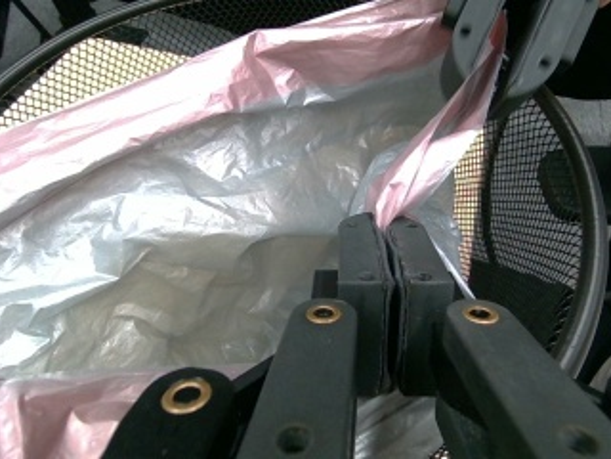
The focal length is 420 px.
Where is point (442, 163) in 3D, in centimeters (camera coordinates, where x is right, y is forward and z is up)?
(4.4, 13.0, 2.1)

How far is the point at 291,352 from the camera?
0.064 m

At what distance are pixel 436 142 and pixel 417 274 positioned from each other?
0.214ft

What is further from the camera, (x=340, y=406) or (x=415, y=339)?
(x=415, y=339)

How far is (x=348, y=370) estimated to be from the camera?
0.060 m

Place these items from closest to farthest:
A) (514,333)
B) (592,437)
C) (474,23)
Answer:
(592,437)
(514,333)
(474,23)

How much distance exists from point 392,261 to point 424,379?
26mm

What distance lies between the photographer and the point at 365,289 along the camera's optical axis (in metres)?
0.083

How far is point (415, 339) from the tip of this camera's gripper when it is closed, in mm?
33

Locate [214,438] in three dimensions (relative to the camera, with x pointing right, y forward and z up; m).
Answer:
(-0.011, 0.052, -0.026)

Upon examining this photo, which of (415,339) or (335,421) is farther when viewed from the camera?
(415,339)

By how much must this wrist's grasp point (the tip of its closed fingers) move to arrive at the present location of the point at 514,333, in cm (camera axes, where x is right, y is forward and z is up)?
(1.5, -4.6, -1.0)

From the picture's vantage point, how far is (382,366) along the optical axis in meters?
0.085

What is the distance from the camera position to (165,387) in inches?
2.44

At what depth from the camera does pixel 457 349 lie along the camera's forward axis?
66 millimetres

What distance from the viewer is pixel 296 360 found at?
63 mm

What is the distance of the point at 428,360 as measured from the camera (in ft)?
0.271

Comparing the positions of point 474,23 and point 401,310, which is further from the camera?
point 474,23

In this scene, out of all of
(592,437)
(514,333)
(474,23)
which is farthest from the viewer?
(474,23)

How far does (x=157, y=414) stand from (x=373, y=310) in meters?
0.043

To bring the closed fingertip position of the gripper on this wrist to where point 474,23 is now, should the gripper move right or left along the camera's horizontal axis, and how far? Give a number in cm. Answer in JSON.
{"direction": "right", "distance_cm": 4.0}

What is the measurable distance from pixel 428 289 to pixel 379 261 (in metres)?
0.014

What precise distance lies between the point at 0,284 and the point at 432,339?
0.168 m

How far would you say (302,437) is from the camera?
1.98 inches

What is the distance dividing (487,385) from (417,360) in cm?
2.9

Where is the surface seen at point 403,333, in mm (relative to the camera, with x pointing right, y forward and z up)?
(20, 83, -21)
